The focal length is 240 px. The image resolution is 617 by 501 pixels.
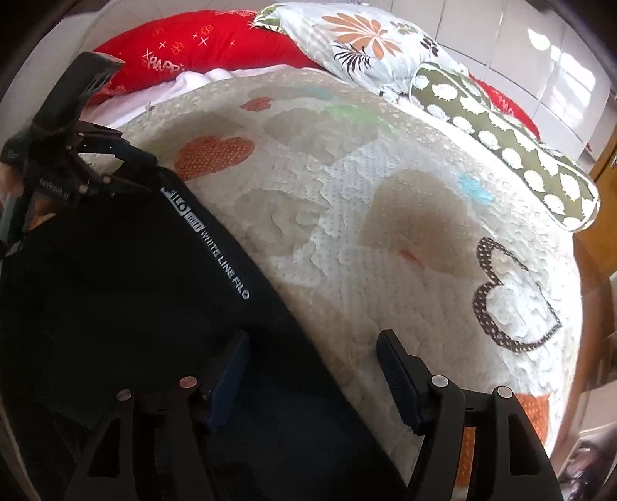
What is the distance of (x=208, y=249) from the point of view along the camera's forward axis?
0.462 ft

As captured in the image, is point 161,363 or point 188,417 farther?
point 161,363

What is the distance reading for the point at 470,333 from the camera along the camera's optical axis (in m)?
0.124

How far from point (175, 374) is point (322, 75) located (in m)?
0.554

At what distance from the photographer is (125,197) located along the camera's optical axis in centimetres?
15.7

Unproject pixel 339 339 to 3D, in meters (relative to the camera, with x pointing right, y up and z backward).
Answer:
(0.016, -0.035, -0.122)

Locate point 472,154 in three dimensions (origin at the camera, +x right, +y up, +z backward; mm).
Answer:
(240, 176, -260)

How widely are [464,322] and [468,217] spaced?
0.360 ft

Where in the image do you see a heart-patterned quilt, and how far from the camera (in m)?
[385, 216], 0.174 m

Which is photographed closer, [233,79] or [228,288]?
[228,288]

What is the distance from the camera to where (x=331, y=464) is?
0.282ft

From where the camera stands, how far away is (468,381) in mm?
107

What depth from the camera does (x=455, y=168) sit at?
8.92 inches

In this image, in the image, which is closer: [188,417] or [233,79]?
[188,417]

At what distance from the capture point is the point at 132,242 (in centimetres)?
14.3

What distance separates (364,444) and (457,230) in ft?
0.565

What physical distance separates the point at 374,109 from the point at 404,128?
0.200 feet

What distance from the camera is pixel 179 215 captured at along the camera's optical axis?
15.3cm
